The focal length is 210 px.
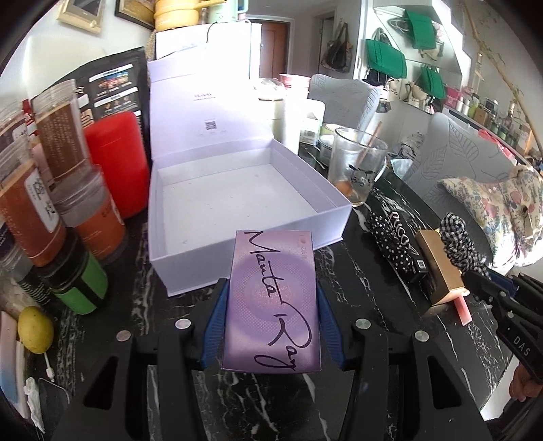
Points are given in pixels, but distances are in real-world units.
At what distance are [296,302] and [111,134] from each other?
11.12 inches

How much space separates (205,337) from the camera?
0.237ft

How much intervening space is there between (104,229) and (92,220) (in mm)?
21

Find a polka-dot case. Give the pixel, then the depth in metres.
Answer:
[390, 237], 0.239 metres

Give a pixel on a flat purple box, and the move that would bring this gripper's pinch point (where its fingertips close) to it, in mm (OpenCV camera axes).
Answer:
[273, 302], offset (2, 4, -25)

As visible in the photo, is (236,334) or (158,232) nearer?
(236,334)

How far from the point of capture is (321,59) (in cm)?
213.6

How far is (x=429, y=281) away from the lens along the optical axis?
20.2cm

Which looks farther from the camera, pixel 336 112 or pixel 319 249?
pixel 336 112

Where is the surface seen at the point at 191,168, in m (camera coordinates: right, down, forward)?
(-0.139, -0.108, 0.337)

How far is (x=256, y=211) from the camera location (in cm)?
29.3

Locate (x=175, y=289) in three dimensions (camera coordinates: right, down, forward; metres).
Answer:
(-0.098, 0.061, 0.194)

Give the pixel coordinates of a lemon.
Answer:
(36, 329)

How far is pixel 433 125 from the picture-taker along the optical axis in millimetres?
432

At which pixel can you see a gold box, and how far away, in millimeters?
[438,265], 190 millimeters

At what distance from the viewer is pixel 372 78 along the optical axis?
55.03 inches

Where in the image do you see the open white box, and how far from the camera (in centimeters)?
[176, 271], 17.8 centimeters

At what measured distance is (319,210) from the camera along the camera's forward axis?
29.1 centimetres

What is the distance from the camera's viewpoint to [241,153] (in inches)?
14.26

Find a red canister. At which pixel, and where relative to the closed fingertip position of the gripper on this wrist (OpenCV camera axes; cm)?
(115, 163), offset (-20.5, -12.3, 8.1)

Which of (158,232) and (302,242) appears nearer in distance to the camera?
(302,242)

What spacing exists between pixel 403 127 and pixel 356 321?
2.53 m

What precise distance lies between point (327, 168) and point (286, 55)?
379.8 centimetres
